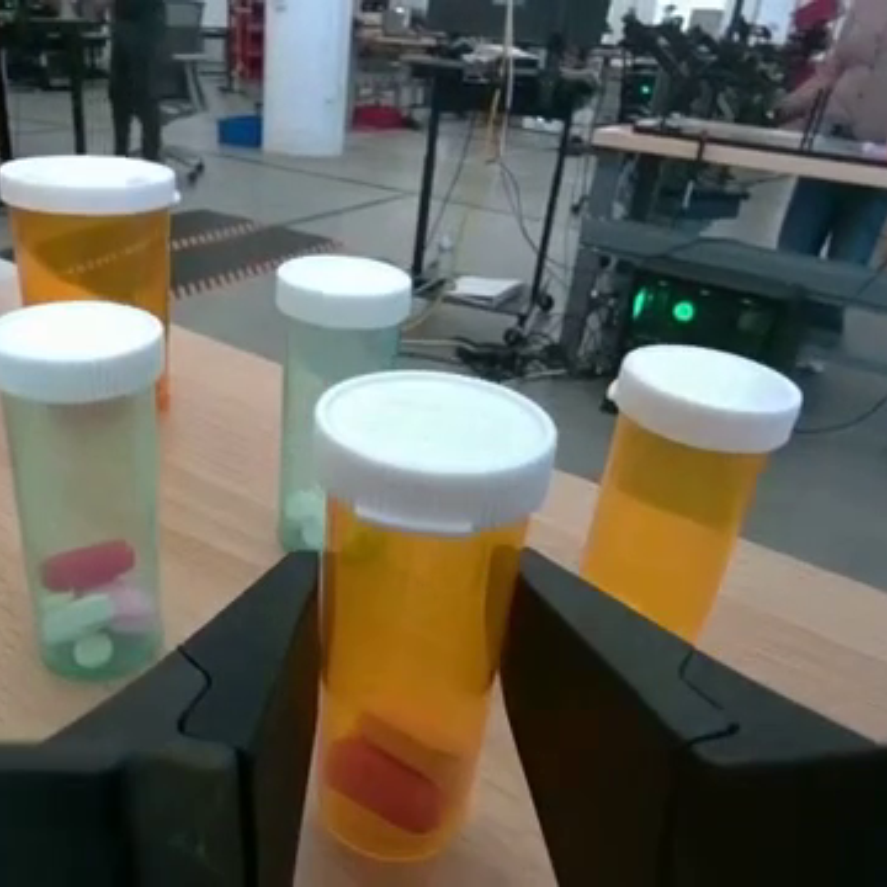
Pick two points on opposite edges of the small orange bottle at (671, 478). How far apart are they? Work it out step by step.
Physical size ~ 2.4 cm
Endpoints: (611, 451), (746, 512)
Size in pixels = sqrt((746 - 611)**2 + (512 - 451)**2) = 148 px
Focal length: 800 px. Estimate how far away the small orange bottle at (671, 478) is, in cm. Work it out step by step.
Distance = focal length * physical size / size in pixels = 800 * 2.4 / 148 = 13.0 cm
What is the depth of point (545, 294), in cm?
270.9
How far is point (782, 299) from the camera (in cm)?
197.6
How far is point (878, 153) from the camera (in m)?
2.017
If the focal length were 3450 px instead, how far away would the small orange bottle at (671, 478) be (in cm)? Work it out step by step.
Distance = focal length * physical size / size in pixels = 3450 * 2.4 / 148 = 55.9 cm
